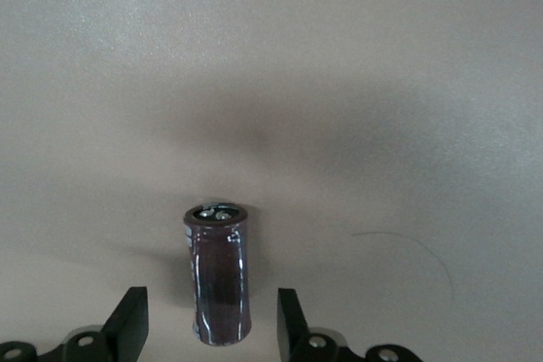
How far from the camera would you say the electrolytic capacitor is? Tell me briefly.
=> The depth at the electrolytic capacitor is 16.3 cm.
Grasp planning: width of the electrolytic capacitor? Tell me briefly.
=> The breadth of the electrolytic capacitor is about 2.5 cm.
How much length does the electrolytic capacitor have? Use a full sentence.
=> In the real world, the longest dimension of the electrolytic capacitor is about 6.5 cm.
